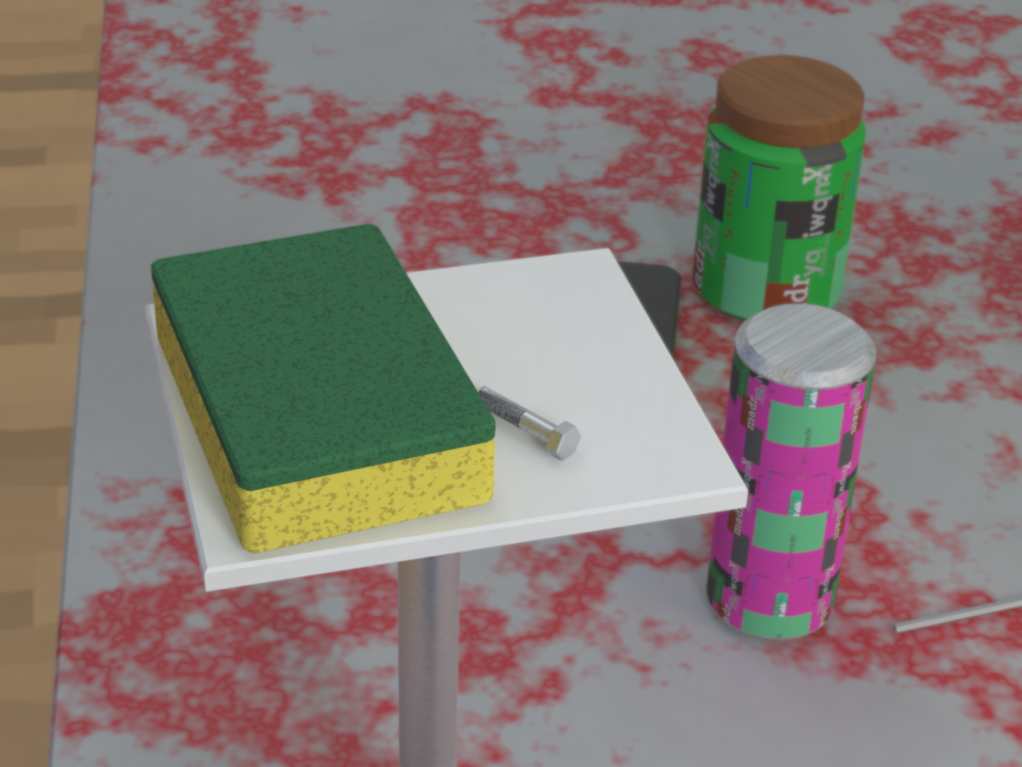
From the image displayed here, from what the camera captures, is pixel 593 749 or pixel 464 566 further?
pixel 464 566

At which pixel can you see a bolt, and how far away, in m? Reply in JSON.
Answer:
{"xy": [534, 423], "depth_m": 0.556}

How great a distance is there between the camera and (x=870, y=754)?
76.2 centimetres

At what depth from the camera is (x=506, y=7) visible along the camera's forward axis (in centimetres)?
127.9

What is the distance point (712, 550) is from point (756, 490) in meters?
0.053

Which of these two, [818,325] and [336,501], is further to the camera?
[818,325]

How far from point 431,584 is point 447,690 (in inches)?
1.89

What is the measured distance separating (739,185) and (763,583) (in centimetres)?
23.6

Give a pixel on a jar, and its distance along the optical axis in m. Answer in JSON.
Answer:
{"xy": [778, 185], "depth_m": 0.942}

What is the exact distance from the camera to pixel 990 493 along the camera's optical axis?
89.3 centimetres

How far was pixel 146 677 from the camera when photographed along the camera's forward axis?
78.4cm

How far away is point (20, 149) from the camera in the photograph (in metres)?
2.672

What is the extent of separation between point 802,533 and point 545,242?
32.2cm

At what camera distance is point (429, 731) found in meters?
0.648

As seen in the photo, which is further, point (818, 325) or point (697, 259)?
point (697, 259)

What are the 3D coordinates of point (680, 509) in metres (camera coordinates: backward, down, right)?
(-0.545, 0.034, 0.046)

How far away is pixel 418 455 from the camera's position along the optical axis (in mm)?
517

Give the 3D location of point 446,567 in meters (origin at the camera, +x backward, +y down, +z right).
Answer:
(-0.609, 0.056, -0.020)

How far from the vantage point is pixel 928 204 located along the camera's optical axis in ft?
3.591
